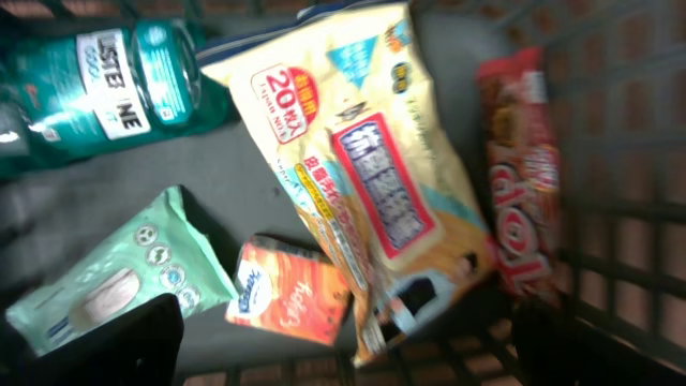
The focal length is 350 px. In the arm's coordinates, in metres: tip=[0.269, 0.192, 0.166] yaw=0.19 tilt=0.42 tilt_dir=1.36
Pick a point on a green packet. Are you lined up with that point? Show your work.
Green packet: pixel (153, 261)
Where the gripper would land: (313, 240)
Gap right in the image ≈ -0.093 m
Gap up in the image ≈ -0.016 m
Image right, in the arm's axes = (cos(yaw), sin(yaw)) = (cos(0.19), sin(0.19)) = (0.982, 0.189)
Image up, in the arm's axes = (-sin(yaw), cos(yaw)) = (-0.189, 0.982)
Move = gap right × image right + gap up × image up = -0.093 × (0.982, 0.189) + (-0.016) × (-0.189, 0.982) = (-0.088, -0.033) m
Target = tip + move = (0.269, 0.192) + (-0.088, -0.033) = (0.181, 0.159) m
Distance to move = √((-0.088)² + (-0.033)²) = 0.094 m
Lined up (within 0.02 m)? 0.094 ≥ 0.02, so no
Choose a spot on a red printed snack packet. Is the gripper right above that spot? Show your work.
Red printed snack packet: pixel (520, 145)
Where the gripper would land: (313, 240)
Gap right in the image ≈ 0.134 m
Gap up in the image ≈ 0.056 m
Image right, in the arm's axes = (cos(yaw), sin(yaw)) = (cos(0.19), sin(0.19)) = (0.982, 0.189)
Image up, in the arm's axes = (-sin(yaw), cos(yaw)) = (-0.189, 0.982)
Move = gap right × image right + gap up × image up = 0.134 × (0.982, 0.189) + 0.056 × (-0.189, 0.982) = (0.121, 0.080) m
Target = tip + move = (0.269, 0.192) + (0.121, 0.080) = (0.390, 0.272) m
Distance to move = √(0.121² + 0.080²) = 0.145 m
Lined up (within 0.02 m)? 0.145 ≥ 0.02, so no
